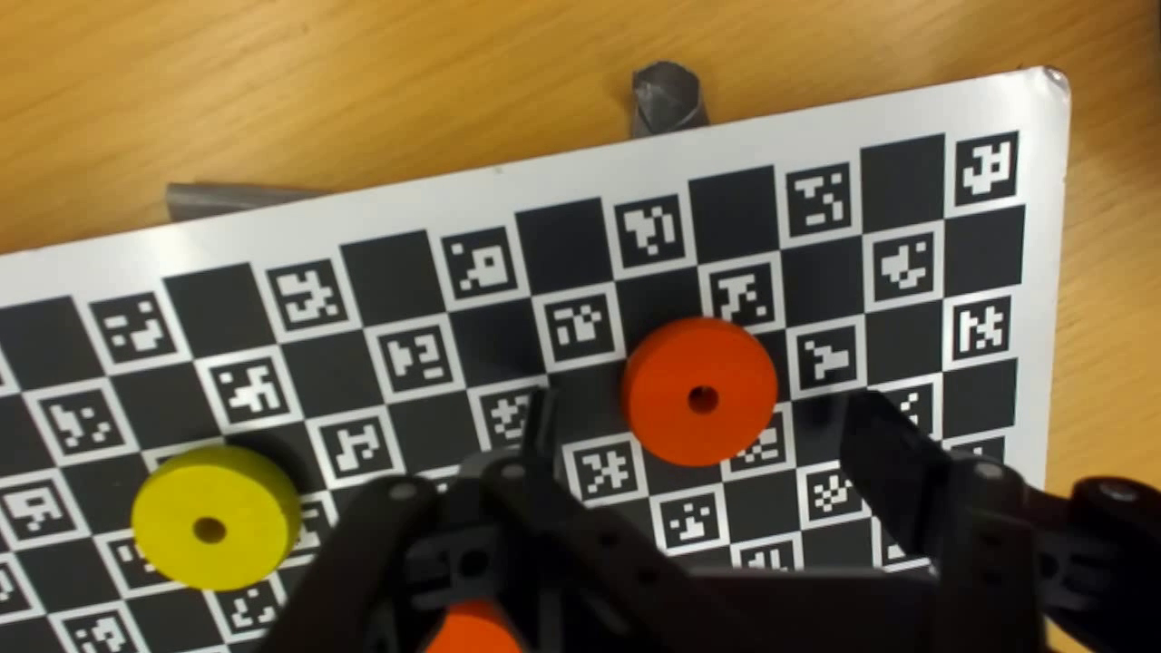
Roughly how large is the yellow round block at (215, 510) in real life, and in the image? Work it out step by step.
Real span ≈ 3.7 cm
Edges: (206, 445), (227, 591)
Span in pixels = √((227 - 206)² + (591 - 445)²) = 148 px
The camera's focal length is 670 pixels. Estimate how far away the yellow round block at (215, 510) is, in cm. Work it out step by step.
Depth = focal length · real span / span in pixels = 670 · 3.7 / 148 = 16.8 cm
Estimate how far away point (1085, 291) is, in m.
0.185
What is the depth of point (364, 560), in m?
0.095
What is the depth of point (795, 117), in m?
0.148
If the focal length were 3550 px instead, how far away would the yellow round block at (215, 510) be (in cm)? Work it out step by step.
Depth = focal length · real span / span in pixels = 3550 · 3.7 / 148 = 88.8 cm
